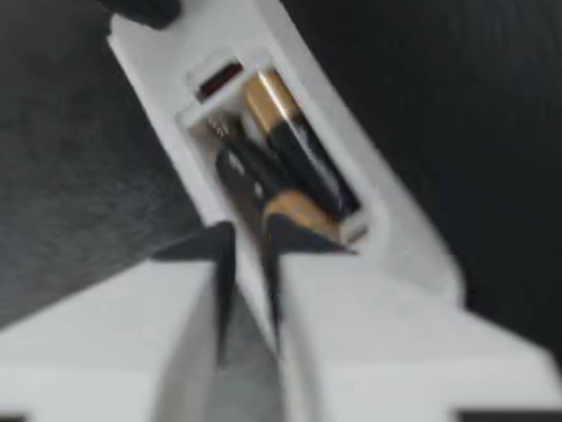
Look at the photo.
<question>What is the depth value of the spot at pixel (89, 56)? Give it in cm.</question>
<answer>Approx. 28.5 cm.</answer>
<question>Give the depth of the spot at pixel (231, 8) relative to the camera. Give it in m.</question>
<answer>Approx. 0.234 m.</answer>
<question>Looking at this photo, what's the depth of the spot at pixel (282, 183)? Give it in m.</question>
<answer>Approx. 0.214 m.</answer>
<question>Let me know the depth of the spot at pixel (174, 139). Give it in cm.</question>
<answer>Approx. 23.3 cm.</answer>
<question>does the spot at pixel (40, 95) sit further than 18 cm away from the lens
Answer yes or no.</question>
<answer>Yes.</answer>
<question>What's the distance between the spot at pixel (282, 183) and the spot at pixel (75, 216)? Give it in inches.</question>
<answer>Approx. 3.5 in.</answer>
